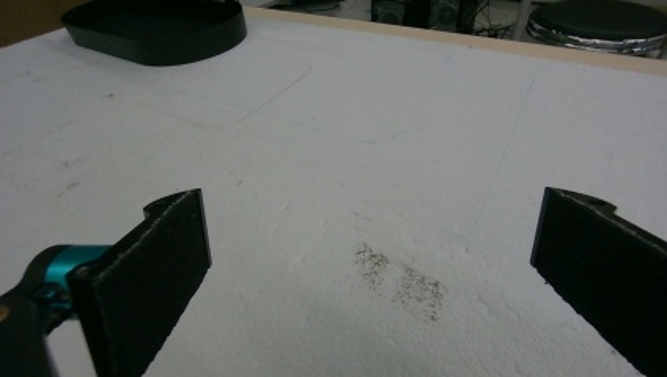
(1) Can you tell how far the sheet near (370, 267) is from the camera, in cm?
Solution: 18.0 centimetres
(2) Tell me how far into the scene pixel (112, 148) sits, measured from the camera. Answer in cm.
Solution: 28.0 centimetres
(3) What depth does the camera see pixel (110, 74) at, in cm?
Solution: 39.1 centimetres
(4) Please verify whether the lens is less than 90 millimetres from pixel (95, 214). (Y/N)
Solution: N
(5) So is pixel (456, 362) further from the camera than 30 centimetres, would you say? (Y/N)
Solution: N
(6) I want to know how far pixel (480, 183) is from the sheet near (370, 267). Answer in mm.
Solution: 96 millimetres
